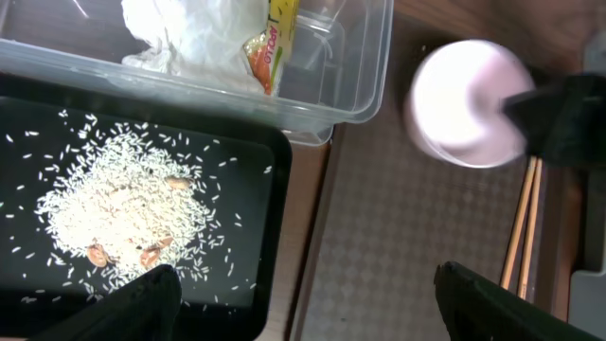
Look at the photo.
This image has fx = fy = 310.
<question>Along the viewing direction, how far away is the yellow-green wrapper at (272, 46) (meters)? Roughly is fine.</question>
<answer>about 0.28 m</answer>
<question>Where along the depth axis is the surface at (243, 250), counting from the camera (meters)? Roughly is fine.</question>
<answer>about 0.29 m</answer>
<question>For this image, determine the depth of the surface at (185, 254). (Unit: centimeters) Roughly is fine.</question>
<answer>about 28 cm</answer>
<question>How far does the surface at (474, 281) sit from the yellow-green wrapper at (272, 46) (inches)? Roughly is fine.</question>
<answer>about 10 in</answer>
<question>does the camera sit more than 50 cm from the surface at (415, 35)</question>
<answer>no</answer>
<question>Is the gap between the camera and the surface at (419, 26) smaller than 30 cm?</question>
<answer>no</answer>
